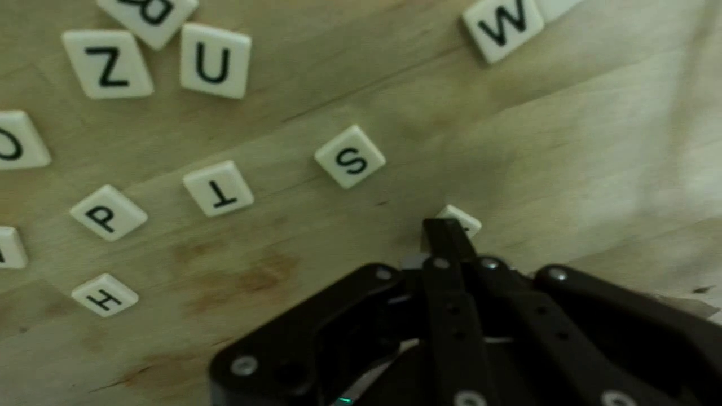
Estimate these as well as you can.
1. Guess how far point (580, 165) is from the lens. Reply in plain English.
0.164m from the camera.
2. How far does point (436, 137) lie from the point of view of this shot? Reply in plain English.
About 0.149m from the camera.
3. Measure how much further back point (168, 313) is relative to point (610, 26). Reply in plain English.
It's 0.062m farther away.
4. At what distance from the camera does point (398, 176) appear? Reply in plain English.
Approximately 0.158m.
5. Next, the distance between point (100, 343) and point (168, 313). Reply in plain English.
0.041m
